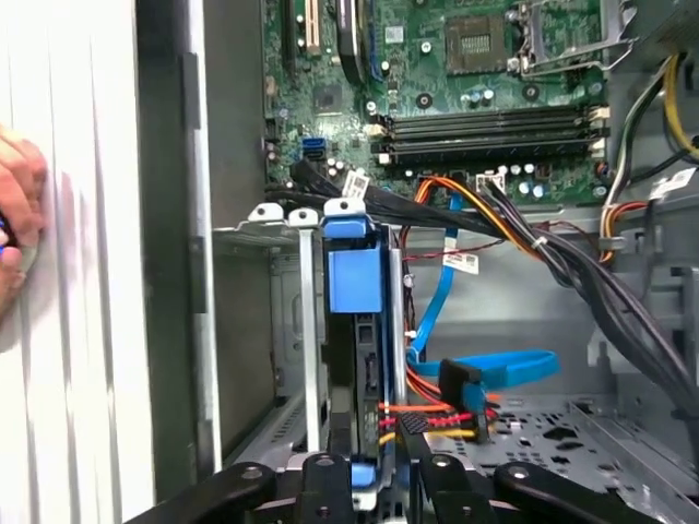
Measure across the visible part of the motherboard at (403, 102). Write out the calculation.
True size ≈ 24.2 cm
Edges: (265, 102), (604, 102)
Size in the image = 604 - 265 = 339 px
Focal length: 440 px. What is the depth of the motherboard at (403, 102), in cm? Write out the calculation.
Distance = focal length × true size / size in the image = 440 × 24.2 / 339 = 31.4 cm
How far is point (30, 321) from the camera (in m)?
0.379
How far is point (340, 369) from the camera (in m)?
0.187
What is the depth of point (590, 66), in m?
0.291
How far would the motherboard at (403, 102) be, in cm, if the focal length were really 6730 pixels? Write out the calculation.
Distance = focal length × true size / size in the image = 6730 × 24.2 / 339 = 480.4 cm
